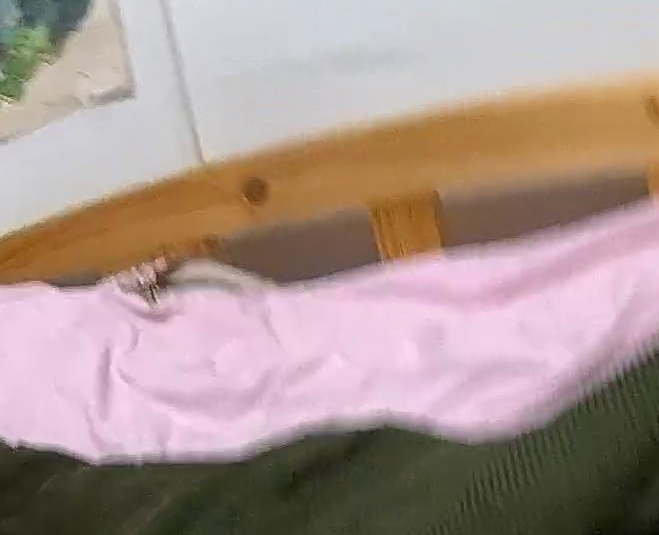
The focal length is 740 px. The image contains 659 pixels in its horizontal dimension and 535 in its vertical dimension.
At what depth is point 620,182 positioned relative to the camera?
0.455 metres

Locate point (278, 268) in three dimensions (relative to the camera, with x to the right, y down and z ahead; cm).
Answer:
(-3.8, 0.0, 56.4)

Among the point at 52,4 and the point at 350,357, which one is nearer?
the point at 350,357

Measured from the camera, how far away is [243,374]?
0.455 metres

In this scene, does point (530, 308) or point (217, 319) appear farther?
point (217, 319)

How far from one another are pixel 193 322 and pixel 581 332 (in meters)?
0.266

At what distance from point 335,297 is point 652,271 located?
0.210 metres

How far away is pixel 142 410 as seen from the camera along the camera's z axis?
17.54 inches

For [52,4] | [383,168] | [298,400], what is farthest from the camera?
[52,4]

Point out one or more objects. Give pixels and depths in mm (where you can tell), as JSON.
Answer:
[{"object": "wooden bed rail", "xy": [406, 169], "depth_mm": 508}, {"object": "garment", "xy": [649, 479]}]

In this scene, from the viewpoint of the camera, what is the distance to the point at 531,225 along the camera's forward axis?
0.486 m

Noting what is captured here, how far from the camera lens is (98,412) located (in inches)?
17.85

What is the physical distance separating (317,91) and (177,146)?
14.1 centimetres

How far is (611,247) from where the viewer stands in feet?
1.417

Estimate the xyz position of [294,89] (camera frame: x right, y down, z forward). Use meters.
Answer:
(-0.031, -0.145, 0.596)

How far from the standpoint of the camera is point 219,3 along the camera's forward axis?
1.983ft

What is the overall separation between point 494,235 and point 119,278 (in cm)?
29.9

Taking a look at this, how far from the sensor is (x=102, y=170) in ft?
2.259
